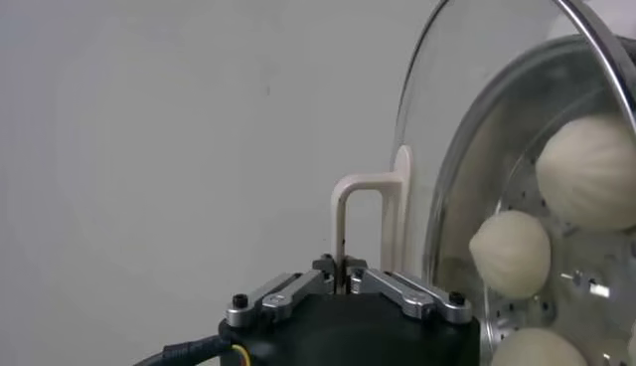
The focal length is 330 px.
Depth reading at the steamed baozi at column 512, row 254? No need to be exact. -> 27 cm
Is the spot at pixel column 54, row 214 in front of the spot at pixel column 580, row 342, as seen from the camera? -> no
Check whether the distance from the camera to the spot at pixel column 484, row 241 is below 69 cm. -> yes
distance the steamed baozi at column 512, row 254 and the spot at pixel column 54, row 214
No need to be exact. -> 69 cm
The spot at pixel column 61, row 172 is how far from the spot at pixel column 321, row 193? No need to be exact. -> 45 cm
